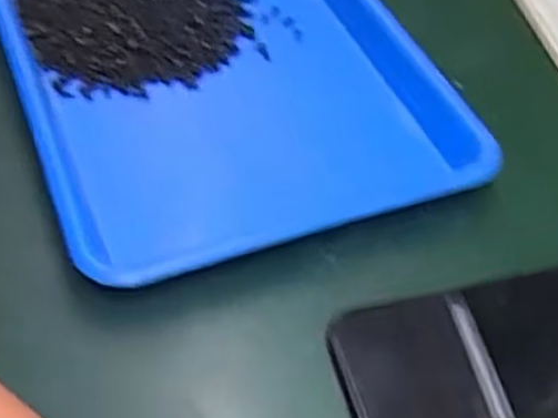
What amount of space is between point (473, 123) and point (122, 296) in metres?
0.23

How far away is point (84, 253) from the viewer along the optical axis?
42.6cm

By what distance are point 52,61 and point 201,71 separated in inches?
3.91

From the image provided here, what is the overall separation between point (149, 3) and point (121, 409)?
29.5 cm

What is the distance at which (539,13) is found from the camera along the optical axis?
59.7 centimetres

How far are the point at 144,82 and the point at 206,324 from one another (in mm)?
187

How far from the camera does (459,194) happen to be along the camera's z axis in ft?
1.55

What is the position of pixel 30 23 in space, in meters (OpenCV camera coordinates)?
(-0.167, -0.125, 0.563)

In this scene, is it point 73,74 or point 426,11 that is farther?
point 426,11

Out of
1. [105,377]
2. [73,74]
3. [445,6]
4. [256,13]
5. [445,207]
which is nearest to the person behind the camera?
[105,377]

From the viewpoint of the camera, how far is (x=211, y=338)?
428 mm

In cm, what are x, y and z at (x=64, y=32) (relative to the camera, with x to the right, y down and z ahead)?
(-14.4, -11.8, 56.2)

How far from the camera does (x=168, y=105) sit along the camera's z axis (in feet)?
1.81

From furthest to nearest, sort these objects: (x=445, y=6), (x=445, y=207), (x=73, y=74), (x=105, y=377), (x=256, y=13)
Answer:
(x=445, y=6), (x=256, y=13), (x=73, y=74), (x=445, y=207), (x=105, y=377)

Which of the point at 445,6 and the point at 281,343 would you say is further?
the point at 445,6

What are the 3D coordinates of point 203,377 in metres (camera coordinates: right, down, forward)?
(-0.037, 0.082, 0.414)

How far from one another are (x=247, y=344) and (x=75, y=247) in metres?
0.10

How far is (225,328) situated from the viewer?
0.43 meters

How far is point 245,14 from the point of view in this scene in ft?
1.97

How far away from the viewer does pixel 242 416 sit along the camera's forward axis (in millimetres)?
405

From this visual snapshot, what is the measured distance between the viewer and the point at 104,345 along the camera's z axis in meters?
0.43

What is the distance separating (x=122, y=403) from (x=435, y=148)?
0.23 metres

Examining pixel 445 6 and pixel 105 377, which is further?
pixel 445 6
